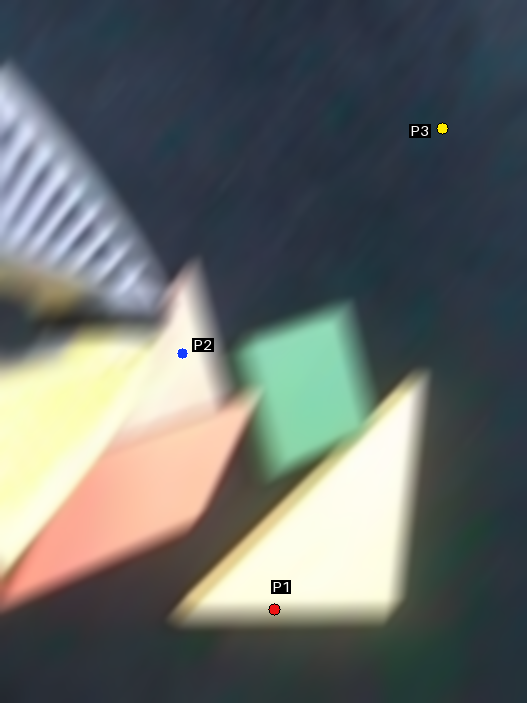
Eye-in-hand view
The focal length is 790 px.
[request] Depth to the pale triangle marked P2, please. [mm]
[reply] 188
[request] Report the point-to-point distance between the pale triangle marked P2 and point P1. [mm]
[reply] 69
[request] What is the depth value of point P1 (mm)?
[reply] 197
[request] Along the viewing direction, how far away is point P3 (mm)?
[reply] 246
